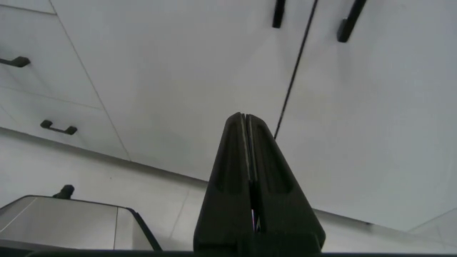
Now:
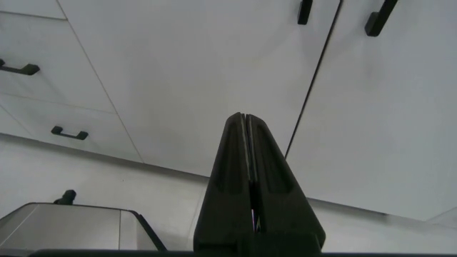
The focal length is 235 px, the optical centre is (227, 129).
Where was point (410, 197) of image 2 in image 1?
[391, 206]
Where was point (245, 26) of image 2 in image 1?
[225, 28]
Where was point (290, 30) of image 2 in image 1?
[268, 34]
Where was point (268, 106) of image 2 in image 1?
[249, 107]
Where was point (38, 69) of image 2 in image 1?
[28, 62]
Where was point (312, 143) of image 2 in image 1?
[293, 147]
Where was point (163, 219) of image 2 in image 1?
[146, 218]
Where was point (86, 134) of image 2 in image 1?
[74, 129]
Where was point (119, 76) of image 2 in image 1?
[106, 72]
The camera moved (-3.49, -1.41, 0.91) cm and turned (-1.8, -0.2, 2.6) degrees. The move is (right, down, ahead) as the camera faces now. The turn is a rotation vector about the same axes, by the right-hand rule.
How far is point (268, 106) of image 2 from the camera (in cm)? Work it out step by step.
In image 1: (249, 107)
Lens distortion: small
With the camera's turn undone = (249, 107) rotated by (1.8, 0.2, -2.6) degrees = (249, 99)
Shift in x = 249 - 268 = -19 px
Pixels from centre = 249 - 227 = 22 px
Depth = (focal length * move right - pixels from centre * move ahead) / shift = (235 * (-3.49) - 22 * 0.91) / (-19) = (-820.15 - 20.02) / (-19) = -840.17 / (-19) = 44.2 cm
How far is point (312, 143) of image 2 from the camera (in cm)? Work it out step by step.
In image 1: (293, 147)
Lens distortion: small
With the camera's turn undone = (293, 147) rotated by (1.8, 0.2, -2.6) degrees = (294, 137)
Shift in x = 294 - 312 = -18 px
Pixels from centre = 294 - 227 = 67 px
Depth = (focal length * move right - pixels from centre * move ahead) / shift = (235 * (-3.49) - 67 * 0.91) / (-18) = (-820.15 - 60.97) / (-18) = -881.12 / (-18) = 49.0 cm
